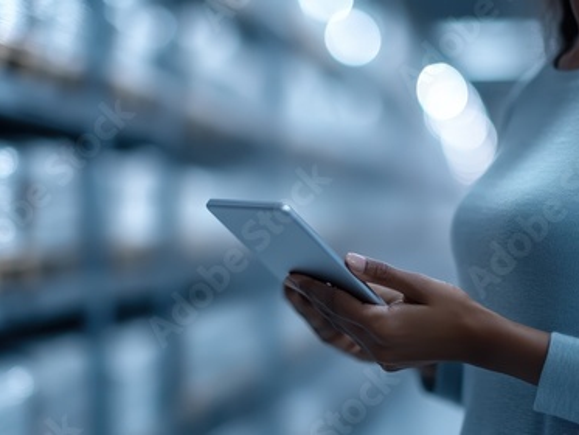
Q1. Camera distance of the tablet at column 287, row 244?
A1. Approx. 82.9 cm.

